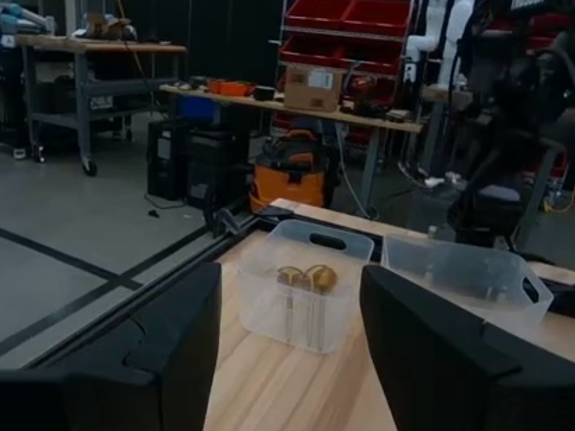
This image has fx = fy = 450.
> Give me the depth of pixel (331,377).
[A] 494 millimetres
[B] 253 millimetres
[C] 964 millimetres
A
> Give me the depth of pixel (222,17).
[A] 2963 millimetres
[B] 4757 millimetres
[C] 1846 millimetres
B
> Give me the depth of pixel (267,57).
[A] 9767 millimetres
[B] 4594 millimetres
B
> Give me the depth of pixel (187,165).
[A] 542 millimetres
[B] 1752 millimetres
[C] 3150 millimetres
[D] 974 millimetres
C
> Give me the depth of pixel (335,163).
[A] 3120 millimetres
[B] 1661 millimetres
A
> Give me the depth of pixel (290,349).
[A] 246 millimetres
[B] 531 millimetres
B
